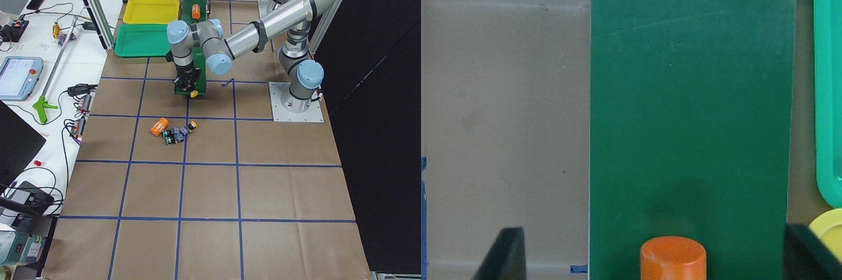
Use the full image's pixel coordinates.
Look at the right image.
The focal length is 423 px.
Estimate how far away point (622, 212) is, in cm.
31.3
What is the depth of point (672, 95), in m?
0.309
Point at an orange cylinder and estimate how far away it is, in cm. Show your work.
Location: (673, 270)
Edges: (640, 269), (706, 269)
Size in the image = 706 − 640 = 66 px
True size ≈ 4.4 cm
Distance from the camera = focal length × true size / size in the image = 423 × 4.4 / 66 = 28.2 cm
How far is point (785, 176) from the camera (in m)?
0.314
